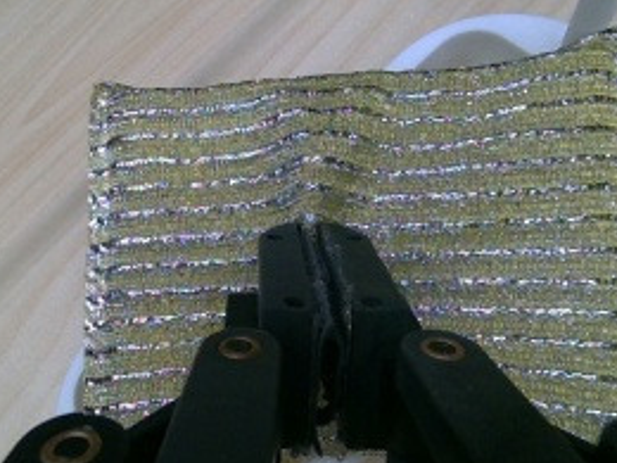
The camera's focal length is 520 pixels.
what is distance of the spot at [487, 39] to the camera
Answer: The camera is 12.9 cm from the spot at [487, 39].
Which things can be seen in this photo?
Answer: A black gripper, a sparkly striped cloth, part of a white rounded object and a pale wood-grain surface are in view.
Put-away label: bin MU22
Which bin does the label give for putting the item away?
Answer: Bin MU22
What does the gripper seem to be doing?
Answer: Pinching or picking up a cloth
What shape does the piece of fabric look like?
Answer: Roughly rectangular
